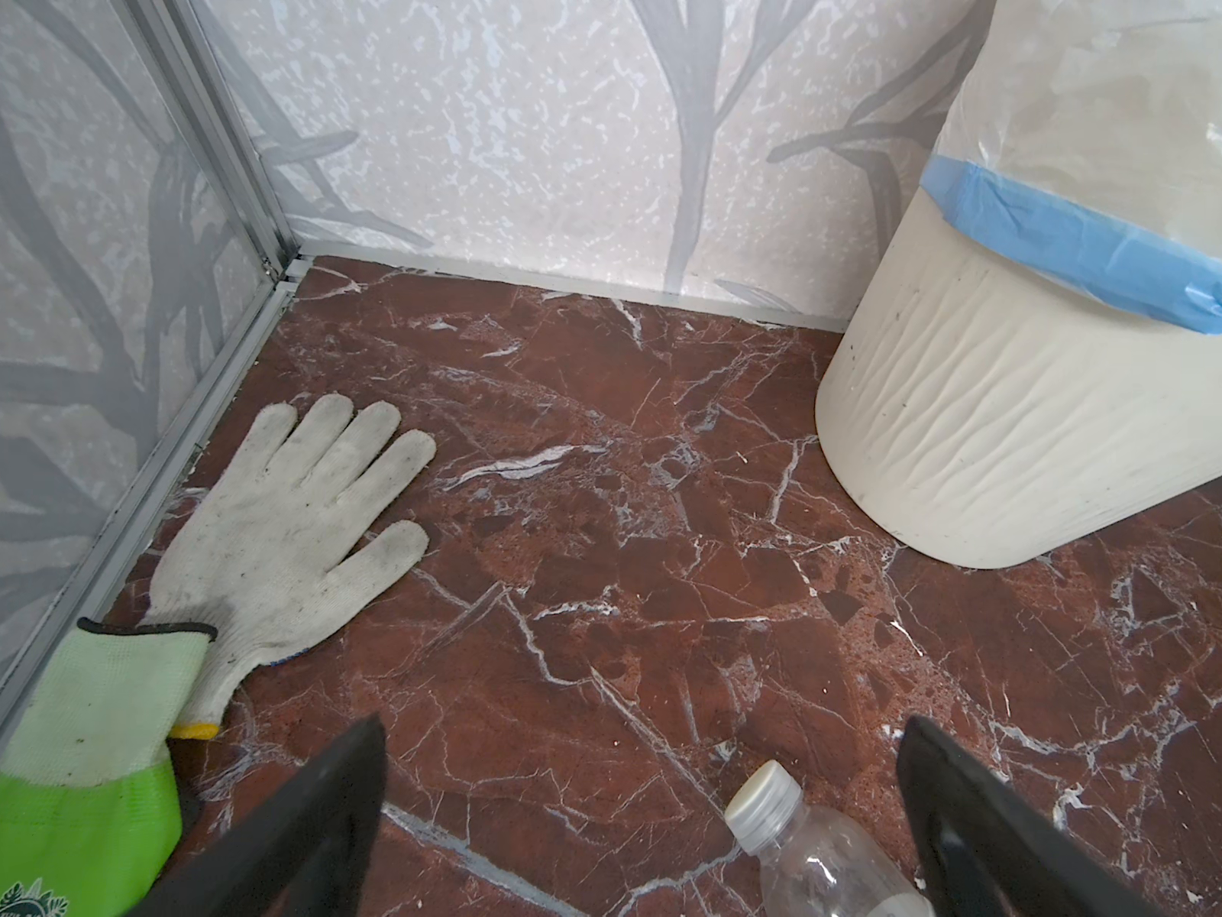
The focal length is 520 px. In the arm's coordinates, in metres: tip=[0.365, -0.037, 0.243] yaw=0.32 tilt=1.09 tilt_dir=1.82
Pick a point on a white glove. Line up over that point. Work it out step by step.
White glove: pixel (291, 516)
Spot straight below the gripper: (576, 820)
Offset right in the picture ~ -0.196 m
Offset up in the picture ~ 0.155 m
Picture right, in the arm's axes = (cos(yaw), sin(yaw)) = (cos(0.32), sin(0.32)) = (0.949, 0.315)
Picture up, in the arm's axes = (-sin(yaw), cos(yaw)) = (-0.315, 0.949)
Move = offset right * picture right + offset up * picture up = -0.196 * (0.949, 0.315) + 0.155 * (-0.315, 0.949) = (-0.235, 0.085) m
New position = tip + move = (0.365, -0.037) + (-0.235, 0.085) = (0.130, 0.048) m
Distance to move = sqrt((-0.235)**2 + 0.085**2) = 0.250 m
Lined up before moving (within 0.02 m)? 0.250 >= 0.02, so no
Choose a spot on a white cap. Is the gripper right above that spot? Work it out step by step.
White cap: pixel (763, 797)
Spot straight below the gripper: (576, 820)
Offset right in the picture ~ 0.091 m
Offset up in the picture ~ 0.007 m
Picture right, in the arm's axes = (cos(yaw), sin(yaw)) = (cos(0.32), sin(0.32)) = (0.949, 0.315)
Picture up, in the arm's axes = (-sin(yaw), cos(yaw)) = (-0.315, 0.949)
Move = offset right * picture right + offset up * picture up = 0.091 * (0.949, 0.315) + 0.007 * (-0.315, 0.949) = (0.084, 0.035) m
New position = tip + move = (0.365, -0.037) + (0.084, 0.035) = (0.449, -0.002) m
Distance to move = sqrt(0.084**2 + 0.035**2) = 0.091 m
Lined up (within 0.02 m)? 0.091 >= 0.02, so no
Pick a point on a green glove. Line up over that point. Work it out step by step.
Green glove: pixel (69, 778)
Spot straight below the gripper: (576, 820)
Offset right in the picture ~ -0.243 m
Offset up in the picture ~ 0.016 m
Picture right, in the arm's axes = (cos(yaw), sin(yaw)) = (cos(0.32), sin(0.32)) = (0.949, 0.315)
Picture up, in the arm's axes = (-sin(yaw), cos(yaw)) = (-0.315, 0.949)
Move = offset right * picture right + offset up * picture up = -0.243 * (0.949, 0.315) + 0.016 * (-0.315, 0.949) = (-0.236, -0.061) m
New position = tip + move = (0.365, -0.037) + (-0.236, -0.061) = (0.129, -0.098) m
Distance to move = sqrt((-0.236)**2 + (-0.061)**2) = 0.244 m
Lined up before moving (within 0.02 m)? 0.244 >= 0.02, so no
